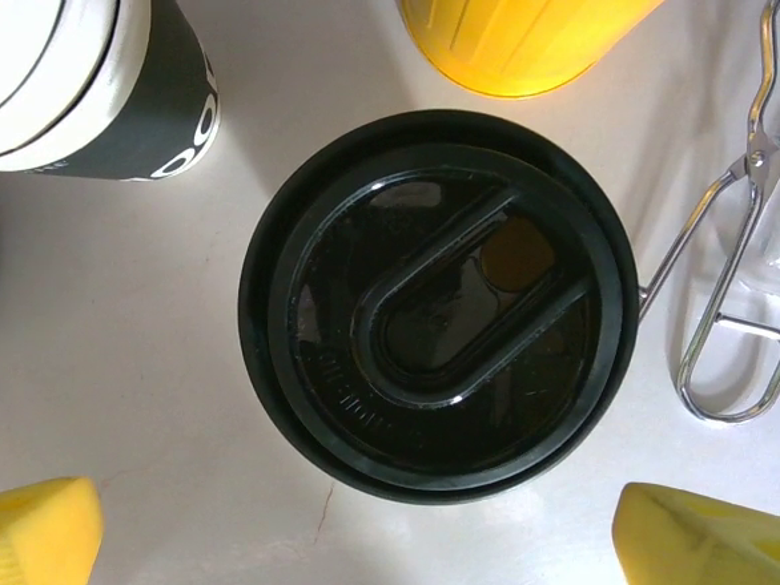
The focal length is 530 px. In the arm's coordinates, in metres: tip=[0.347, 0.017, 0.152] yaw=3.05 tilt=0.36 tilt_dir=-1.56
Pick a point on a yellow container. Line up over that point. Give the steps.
Yellow container: at (527, 40)
Spot straight below the gripper: (361, 467)
Gap right in the image ≈ 0.048 m
Gap up in the image ≈ 0.110 m
Image right, in the arm's axes = (cos(yaw), sin(yaw)) = (cos(3.05), sin(3.05)) = (-0.996, 0.091)
Image up, in the arm's axes = (-sin(yaw), cos(yaw)) = (-0.091, -0.996)
Move = gap right × image right + gap up × image up = 0.048 × (-0.996, 0.091) + 0.110 × (-0.091, -0.996) = (-0.058, -0.105) m
Goal = tip + move = (0.347, 0.017) + (-0.058, -0.105) = (0.289, -0.088) m
Length of the move = √((-0.058)² + (-0.105)²) = 0.120 m
Already lined up (within 0.02 m)? 0.120 ≥ 0.02, so no
